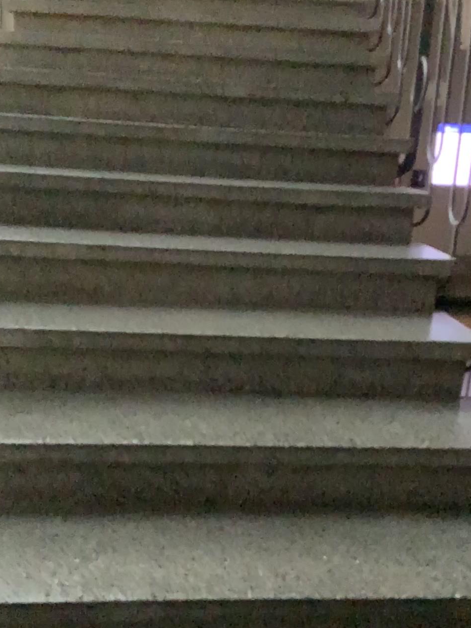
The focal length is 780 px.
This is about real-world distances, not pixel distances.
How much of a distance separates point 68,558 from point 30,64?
2235 millimetres

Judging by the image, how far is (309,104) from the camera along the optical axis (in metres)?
2.89

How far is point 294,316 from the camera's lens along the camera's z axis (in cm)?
211

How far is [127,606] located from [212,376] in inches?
26.5

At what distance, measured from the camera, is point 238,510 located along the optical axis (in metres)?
1.64

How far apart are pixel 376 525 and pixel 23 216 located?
53.2 inches

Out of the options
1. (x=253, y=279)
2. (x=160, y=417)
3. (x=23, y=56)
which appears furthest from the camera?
(x=23, y=56)

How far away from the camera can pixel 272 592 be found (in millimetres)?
1348

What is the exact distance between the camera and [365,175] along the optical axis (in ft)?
8.77

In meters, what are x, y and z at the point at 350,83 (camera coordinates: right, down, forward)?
(0.44, -0.89, 3.04)

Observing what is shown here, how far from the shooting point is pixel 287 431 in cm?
167

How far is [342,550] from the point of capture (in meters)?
1.50

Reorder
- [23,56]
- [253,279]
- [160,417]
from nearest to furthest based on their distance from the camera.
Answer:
[160,417]
[253,279]
[23,56]

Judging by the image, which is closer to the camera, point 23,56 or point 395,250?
point 395,250

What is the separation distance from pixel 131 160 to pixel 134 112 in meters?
0.31

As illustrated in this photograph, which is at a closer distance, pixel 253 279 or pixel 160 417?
pixel 160 417

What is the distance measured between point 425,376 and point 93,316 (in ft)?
2.72

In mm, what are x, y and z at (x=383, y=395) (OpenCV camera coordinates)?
(370, 202, 1935)

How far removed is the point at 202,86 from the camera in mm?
2970

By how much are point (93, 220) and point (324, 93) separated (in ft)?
3.71

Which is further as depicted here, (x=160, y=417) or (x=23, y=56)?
(x=23, y=56)

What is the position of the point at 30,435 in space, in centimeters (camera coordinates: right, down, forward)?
(-41, 25, 158)

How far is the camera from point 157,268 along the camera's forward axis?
7.09 ft
